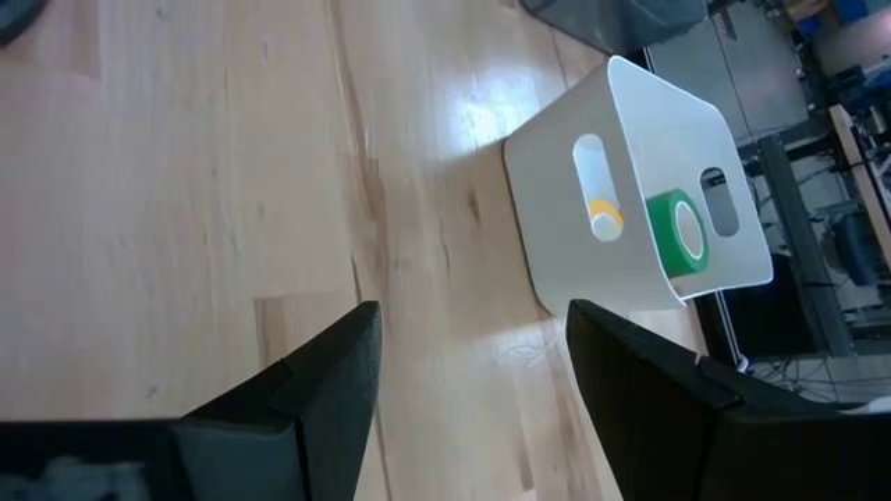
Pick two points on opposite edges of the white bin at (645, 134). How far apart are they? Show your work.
True size ≈ 12.5 cm
Edges: (595, 72), (662, 308)
Apparent size = √((662 - 595)² + (308 - 72)²) = 245 px
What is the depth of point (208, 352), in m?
0.155
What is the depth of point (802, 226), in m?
2.393
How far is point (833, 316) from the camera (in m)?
2.213
